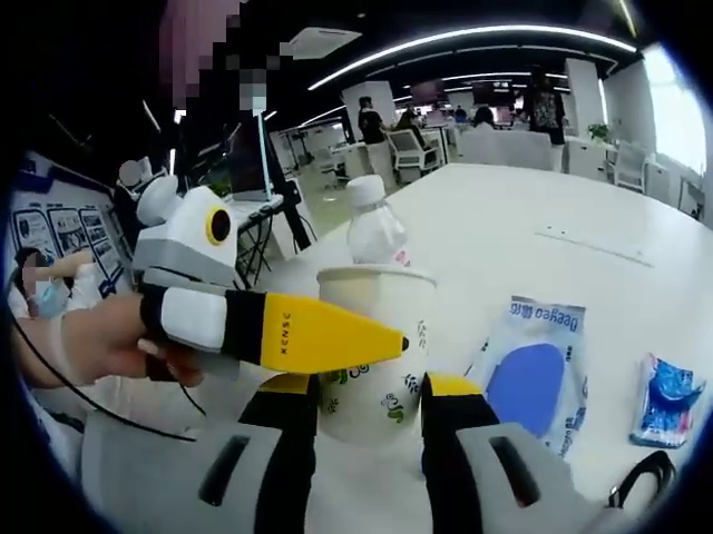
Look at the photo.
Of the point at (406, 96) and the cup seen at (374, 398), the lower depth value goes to the cup seen at (374, 398).
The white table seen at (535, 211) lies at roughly 0.429 m from the camera.
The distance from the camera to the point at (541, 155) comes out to 0.728 m.
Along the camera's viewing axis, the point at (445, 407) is 0.073 m out.
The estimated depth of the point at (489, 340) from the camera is 0.210 m.
